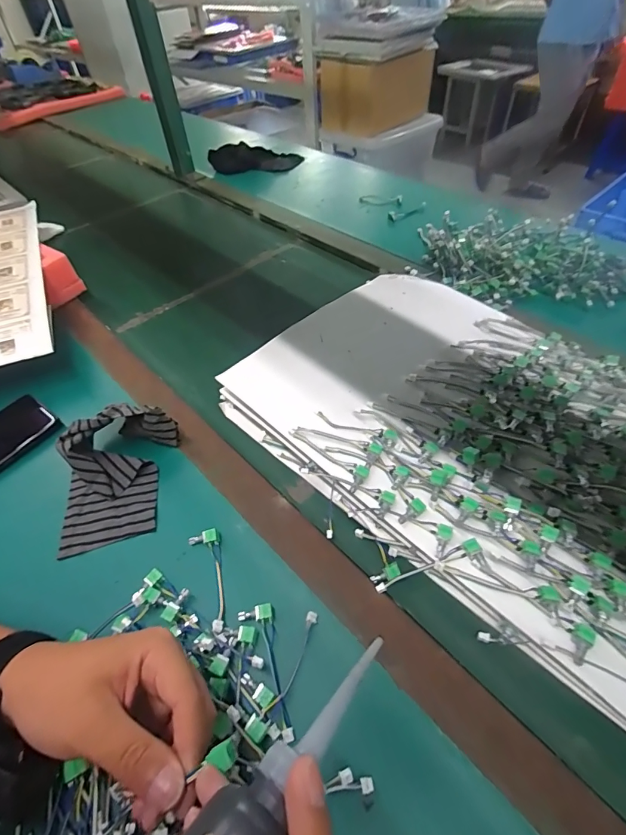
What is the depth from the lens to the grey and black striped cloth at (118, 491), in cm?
41.3
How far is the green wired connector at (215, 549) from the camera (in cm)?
36.3
